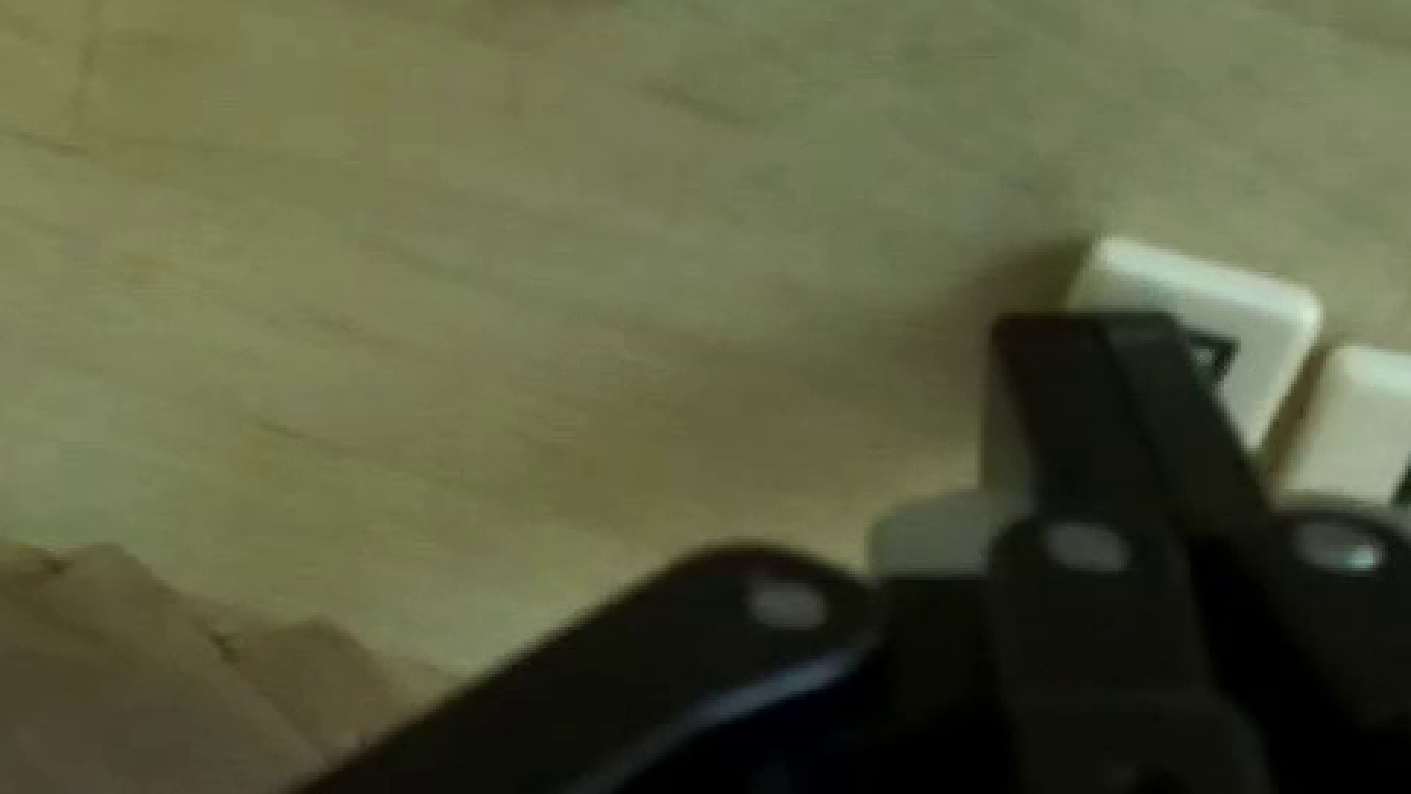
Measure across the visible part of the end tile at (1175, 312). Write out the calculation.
Actual size ≈ 2.1 cm
Endpoints: (1078, 261), (1299, 377)
Apparent size = sqrt((1299 - 1078)^2 + (377 - 261)^2) = 250 px
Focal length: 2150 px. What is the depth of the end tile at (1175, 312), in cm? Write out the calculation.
Distance = focal length * actual size / apparent size = 2150 * 2.1 / 250 = 18.1 cm
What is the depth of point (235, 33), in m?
0.168
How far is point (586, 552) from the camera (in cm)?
19.6
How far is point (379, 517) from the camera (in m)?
0.197
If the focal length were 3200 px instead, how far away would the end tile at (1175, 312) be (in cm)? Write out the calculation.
Distance = focal length * actual size / apparent size = 3200 * 2.1 / 250 = 26.9 cm
